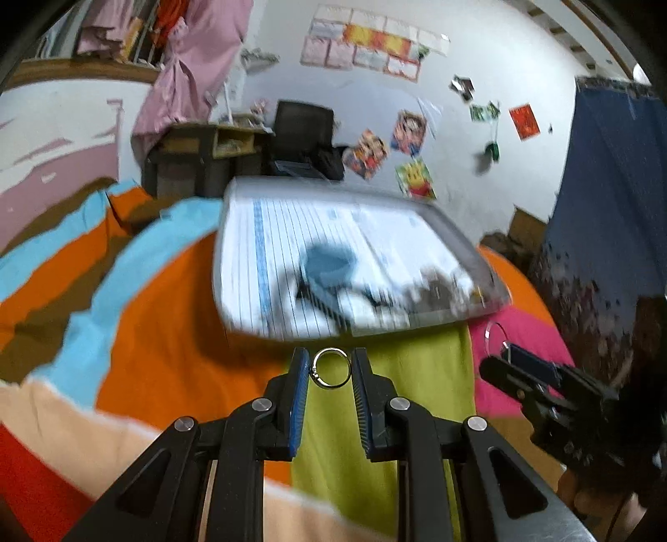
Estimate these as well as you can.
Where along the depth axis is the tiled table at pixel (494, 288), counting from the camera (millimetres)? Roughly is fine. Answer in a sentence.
No tiled table in view, so I can't say.
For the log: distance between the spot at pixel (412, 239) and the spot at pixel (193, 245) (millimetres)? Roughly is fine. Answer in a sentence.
The estimated distance from the spot at pixel (193, 245) to the spot at pixel (412, 239) is 319mm.
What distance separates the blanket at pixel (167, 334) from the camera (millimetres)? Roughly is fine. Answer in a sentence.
The camera sees the blanket at pixel (167, 334) at a depth of 214mm.
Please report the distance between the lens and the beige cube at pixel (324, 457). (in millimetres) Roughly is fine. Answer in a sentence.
I can't find the beige cube in this picture.
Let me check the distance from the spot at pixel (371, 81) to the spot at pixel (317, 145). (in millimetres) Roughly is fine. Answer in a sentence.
The spot at pixel (371, 81) and the spot at pixel (317, 145) sit about 844mm from each other.
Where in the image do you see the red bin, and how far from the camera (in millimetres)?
This photo doesn't show any red bin.
